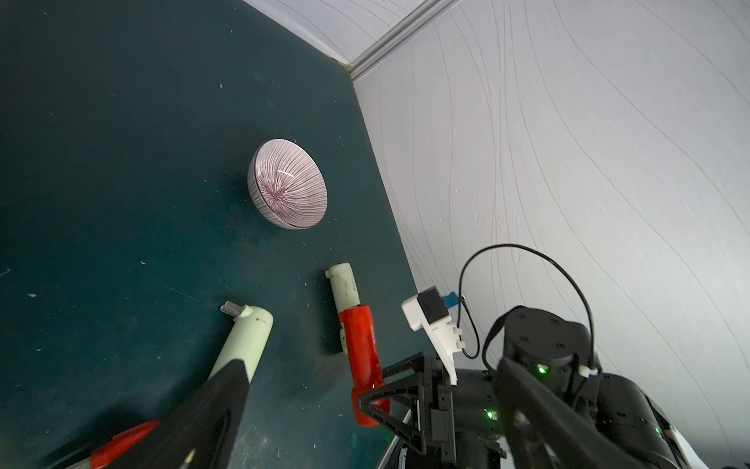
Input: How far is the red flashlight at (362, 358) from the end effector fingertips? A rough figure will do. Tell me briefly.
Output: The fingertips are 239 millimeters from the red flashlight at (362, 358).
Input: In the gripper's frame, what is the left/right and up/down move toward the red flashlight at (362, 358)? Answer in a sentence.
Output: It's 10 millimeters to the left and 185 millimeters down in the gripper's frame.
